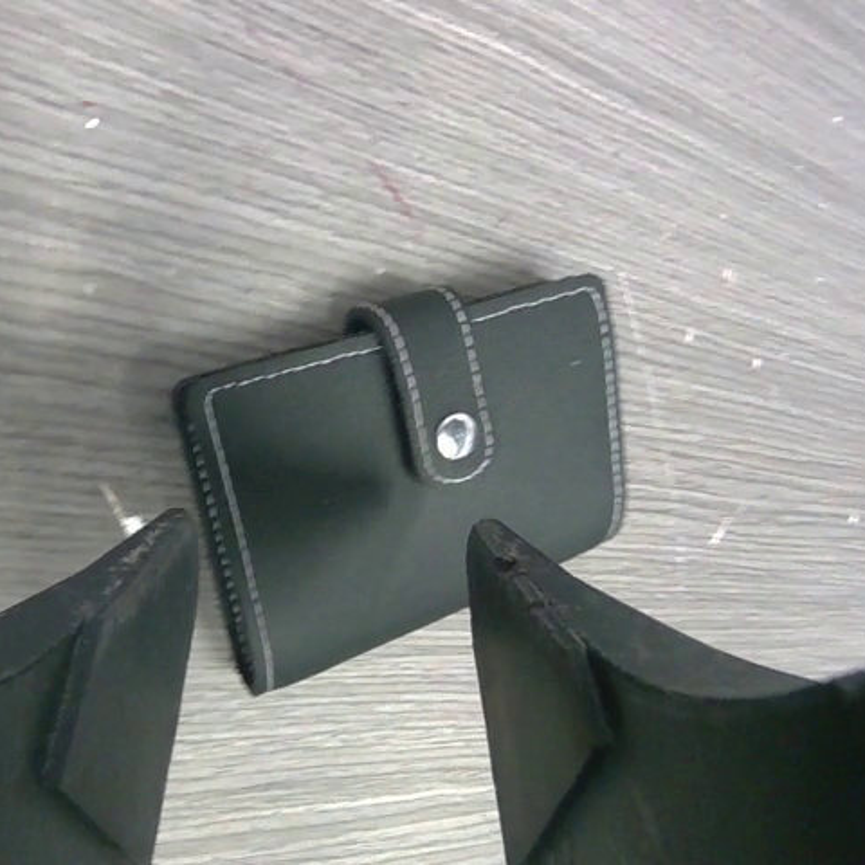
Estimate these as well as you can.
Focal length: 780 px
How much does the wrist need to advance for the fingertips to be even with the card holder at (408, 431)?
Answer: 2.4 cm.
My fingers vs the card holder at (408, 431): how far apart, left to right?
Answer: Right: 1.6 cm.
